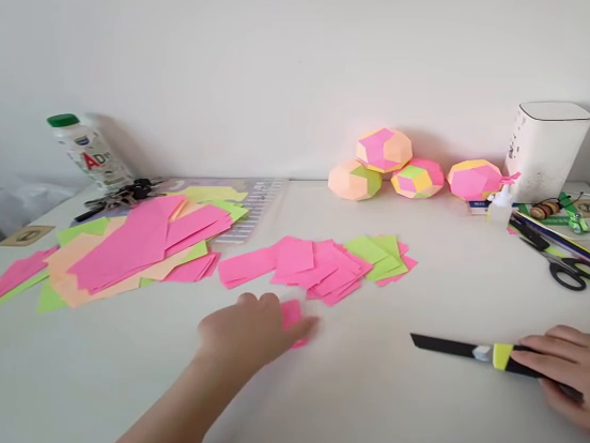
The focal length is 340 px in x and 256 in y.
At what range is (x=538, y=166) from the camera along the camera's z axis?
0.438 m

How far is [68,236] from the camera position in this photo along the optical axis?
0.696m

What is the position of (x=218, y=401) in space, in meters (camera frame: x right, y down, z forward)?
(-0.052, 0.181, 0.330)

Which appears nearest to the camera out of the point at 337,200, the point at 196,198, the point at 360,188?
the point at 360,188

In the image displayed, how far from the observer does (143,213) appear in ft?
2.305

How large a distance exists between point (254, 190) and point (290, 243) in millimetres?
203

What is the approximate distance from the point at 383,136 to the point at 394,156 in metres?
0.046

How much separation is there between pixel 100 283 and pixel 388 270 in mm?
401

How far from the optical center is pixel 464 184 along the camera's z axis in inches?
20.03

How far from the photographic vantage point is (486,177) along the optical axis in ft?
1.581

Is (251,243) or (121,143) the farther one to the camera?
(121,143)

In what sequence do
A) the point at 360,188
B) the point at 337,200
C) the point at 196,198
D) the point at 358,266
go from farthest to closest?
the point at 196,198, the point at 337,200, the point at 360,188, the point at 358,266

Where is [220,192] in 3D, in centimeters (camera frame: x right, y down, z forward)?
(-13.8, -7.9, 72.2)

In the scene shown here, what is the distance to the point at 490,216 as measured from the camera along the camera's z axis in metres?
0.467

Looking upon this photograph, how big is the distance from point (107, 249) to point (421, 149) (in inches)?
21.62

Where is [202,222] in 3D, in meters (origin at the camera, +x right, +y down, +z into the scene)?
(-0.146, -0.003, 0.644)

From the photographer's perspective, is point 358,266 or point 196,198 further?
point 196,198

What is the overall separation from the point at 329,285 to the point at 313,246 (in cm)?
9.0

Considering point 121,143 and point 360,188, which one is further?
point 121,143

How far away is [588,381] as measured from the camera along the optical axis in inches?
10.10

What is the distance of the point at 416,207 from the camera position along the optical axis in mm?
567

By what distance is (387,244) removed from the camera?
50.9 centimetres

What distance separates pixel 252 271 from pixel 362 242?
0.532 ft
